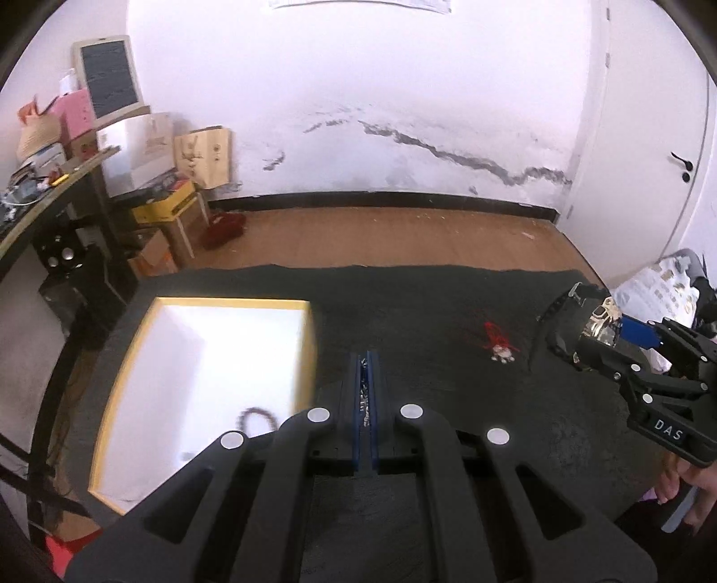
In camera coordinates, point [377, 118] has a depth of 4.2 feet.
The depth at point [226, 159] is 4.2 feet.
From where the picture was taken, point [563, 267] is about 4.3 feet away.
The camera is separated from point [220, 276] by 1.8 feet.
Point [227, 202] and point [410, 383] differ in depth, and the closer of them is point [410, 383].
